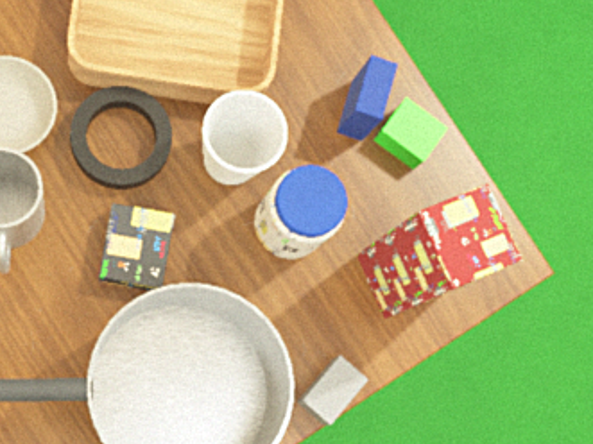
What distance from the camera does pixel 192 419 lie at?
1119mm

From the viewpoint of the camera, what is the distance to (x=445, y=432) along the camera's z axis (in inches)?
80.51

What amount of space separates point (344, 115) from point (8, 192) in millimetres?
379

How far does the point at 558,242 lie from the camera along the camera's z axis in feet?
7.141

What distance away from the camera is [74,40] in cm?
116.1

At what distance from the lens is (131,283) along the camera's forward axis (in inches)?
43.93

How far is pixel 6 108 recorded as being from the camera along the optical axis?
3.773 feet

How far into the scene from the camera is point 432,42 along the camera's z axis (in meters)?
2.214

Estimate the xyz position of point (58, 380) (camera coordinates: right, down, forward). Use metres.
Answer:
(-0.226, 0.150, 0.991)

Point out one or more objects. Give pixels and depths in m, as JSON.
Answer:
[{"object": "cup", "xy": [242, 136], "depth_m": 1.199}, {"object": "jar", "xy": [301, 212], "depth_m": 1.077}, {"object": "box", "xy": [439, 251], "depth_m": 0.992}]

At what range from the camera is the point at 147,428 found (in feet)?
3.633

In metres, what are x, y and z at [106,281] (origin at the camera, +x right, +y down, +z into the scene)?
(-0.203, 0.064, 1.128)
